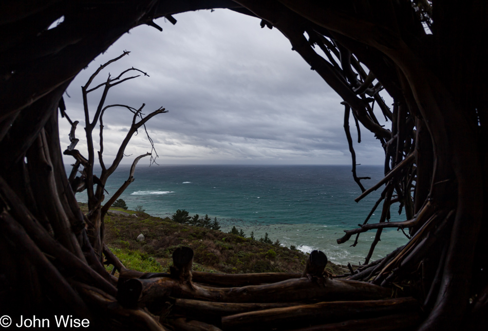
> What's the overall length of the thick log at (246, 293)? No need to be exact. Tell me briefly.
Looks like 160 cm.
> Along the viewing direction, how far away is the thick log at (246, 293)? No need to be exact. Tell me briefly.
Roughly 166 cm.
